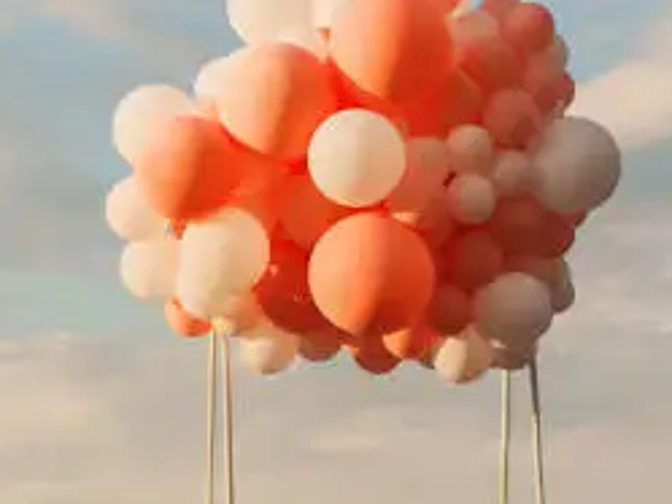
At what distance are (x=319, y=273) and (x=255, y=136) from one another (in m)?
0.69

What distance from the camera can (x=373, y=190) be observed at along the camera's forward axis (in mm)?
11656

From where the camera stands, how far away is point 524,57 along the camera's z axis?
12627 mm

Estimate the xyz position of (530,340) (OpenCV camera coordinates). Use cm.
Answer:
(92, 43, 1252)

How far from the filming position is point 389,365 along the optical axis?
1347cm

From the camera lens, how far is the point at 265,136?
1183 cm

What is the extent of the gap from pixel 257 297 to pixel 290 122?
3.77ft

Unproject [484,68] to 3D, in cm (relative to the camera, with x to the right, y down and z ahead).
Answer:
(70, -87, 1240)

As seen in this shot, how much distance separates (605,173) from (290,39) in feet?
5.34

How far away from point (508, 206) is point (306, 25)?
4.47ft

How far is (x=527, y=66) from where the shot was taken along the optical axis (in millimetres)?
12659

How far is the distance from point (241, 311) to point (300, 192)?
71cm

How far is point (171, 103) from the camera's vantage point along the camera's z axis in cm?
1252

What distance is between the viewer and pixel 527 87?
12611mm

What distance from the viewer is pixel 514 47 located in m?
12.6

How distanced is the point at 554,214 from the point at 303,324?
1.32 meters

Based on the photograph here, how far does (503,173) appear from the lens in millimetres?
12260

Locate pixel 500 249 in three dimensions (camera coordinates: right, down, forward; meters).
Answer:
(0.78, -0.01, 12.48)
